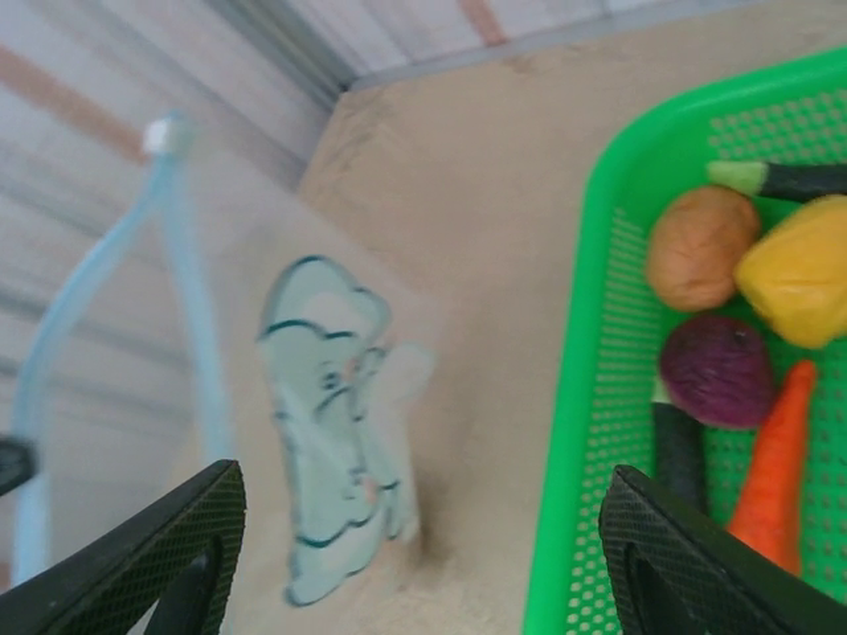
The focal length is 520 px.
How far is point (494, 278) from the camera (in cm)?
47.0
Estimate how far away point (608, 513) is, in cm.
9.1
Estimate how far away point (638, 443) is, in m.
0.31
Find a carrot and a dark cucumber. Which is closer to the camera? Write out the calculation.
Carrot: at (773, 463), depth ≈ 27.1 cm
Dark cucumber: at (683, 454), depth ≈ 30.0 cm
Comparison: 27.1 < 30.0
Answer: carrot
